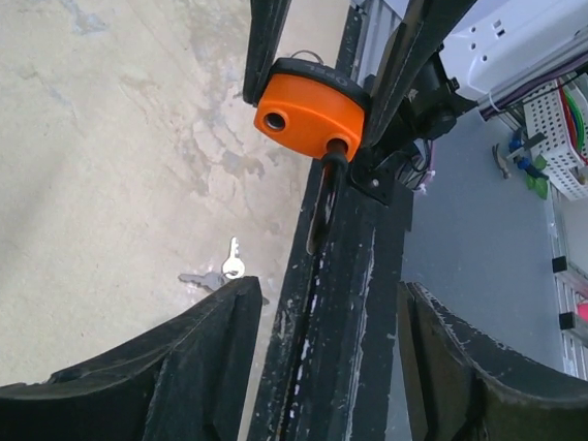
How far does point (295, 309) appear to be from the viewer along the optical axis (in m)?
0.429

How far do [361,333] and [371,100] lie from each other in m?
0.313

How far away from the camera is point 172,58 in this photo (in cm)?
44.7

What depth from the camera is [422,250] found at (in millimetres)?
565

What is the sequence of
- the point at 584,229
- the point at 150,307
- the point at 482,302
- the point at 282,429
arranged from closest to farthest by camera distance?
1. the point at 150,307
2. the point at 282,429
3. the point at 482,302
4. the point at 584,229

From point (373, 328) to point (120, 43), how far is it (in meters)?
0.367

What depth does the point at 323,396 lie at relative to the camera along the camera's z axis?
1.341ft

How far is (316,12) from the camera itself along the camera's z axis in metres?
0.622

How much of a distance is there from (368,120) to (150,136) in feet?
0.870

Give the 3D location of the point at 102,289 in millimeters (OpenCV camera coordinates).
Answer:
(-136, 50, 339)

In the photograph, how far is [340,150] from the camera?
0.569ft

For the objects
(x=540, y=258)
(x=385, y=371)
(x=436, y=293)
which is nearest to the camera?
(x=385, y=371)

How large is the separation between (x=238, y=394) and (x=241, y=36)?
0.465 metres

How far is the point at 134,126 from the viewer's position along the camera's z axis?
1.307 ft

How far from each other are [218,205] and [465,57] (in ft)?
0.956

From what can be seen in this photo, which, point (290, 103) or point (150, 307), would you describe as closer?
point (290, 103)

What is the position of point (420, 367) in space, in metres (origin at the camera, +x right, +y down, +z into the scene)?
(0.031, 0.036, 0.107)

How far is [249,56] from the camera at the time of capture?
0.592 feet

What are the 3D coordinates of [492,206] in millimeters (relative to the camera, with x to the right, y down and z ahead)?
(336, -25, 719)

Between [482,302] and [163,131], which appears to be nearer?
[163,131]

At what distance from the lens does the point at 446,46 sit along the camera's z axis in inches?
18.01

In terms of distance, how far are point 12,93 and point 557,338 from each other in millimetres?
787

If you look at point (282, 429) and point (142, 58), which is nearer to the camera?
point (282, 429)
